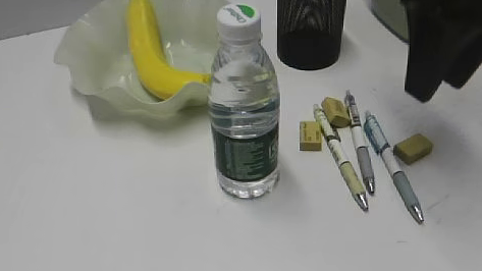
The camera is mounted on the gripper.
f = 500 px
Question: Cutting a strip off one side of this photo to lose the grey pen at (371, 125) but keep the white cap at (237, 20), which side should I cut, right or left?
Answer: Right.

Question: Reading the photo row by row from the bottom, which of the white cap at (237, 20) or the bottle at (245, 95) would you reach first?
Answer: The bottle.

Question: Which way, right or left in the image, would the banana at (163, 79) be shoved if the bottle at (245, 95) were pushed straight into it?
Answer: Left.

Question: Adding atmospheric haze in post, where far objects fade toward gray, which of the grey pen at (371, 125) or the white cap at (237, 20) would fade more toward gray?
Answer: The grey pen.

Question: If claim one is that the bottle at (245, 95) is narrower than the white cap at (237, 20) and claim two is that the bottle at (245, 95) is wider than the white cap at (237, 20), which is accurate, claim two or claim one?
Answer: Claim two.

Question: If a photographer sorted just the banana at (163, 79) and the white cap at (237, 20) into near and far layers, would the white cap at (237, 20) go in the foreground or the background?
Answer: The foreground.

